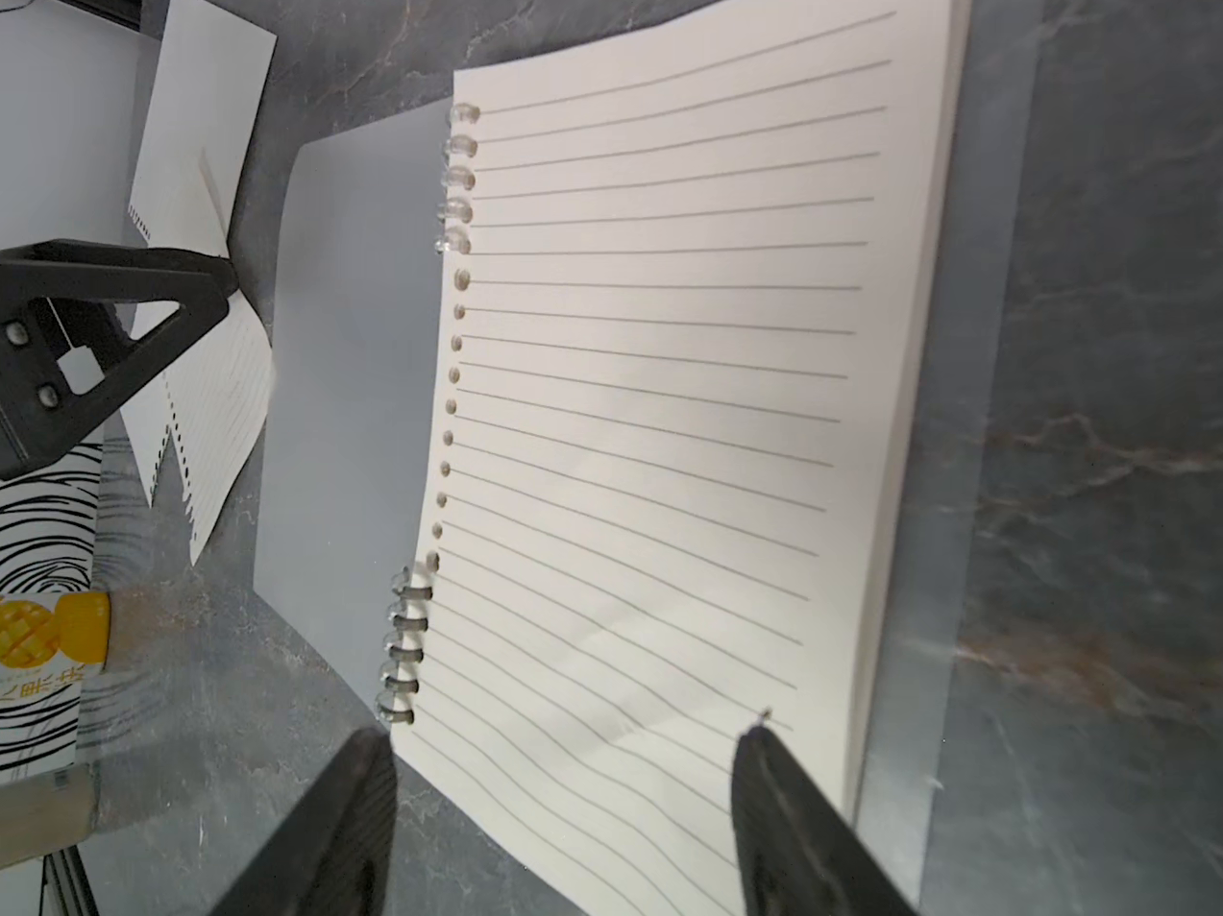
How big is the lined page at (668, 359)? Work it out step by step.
Actual size ~ 21.2 cm
Edge pixels: (592, 913), (717, 4)
Size in the image = sqrt((717 - 592)**2 + (913 - 4)**2) = 918 px
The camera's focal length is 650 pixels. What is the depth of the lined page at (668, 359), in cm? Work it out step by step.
Depth = focal length * actual size / size in the image = 650 * 21.2 / 918 = 15.0 cm
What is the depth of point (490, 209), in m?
0.208
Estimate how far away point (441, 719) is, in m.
0.209
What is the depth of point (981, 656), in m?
0.110
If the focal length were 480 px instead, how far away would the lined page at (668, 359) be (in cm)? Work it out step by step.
Depth = focal length * actual size / size in the image = 480 * 21.2 / 918 = 11.1 cm
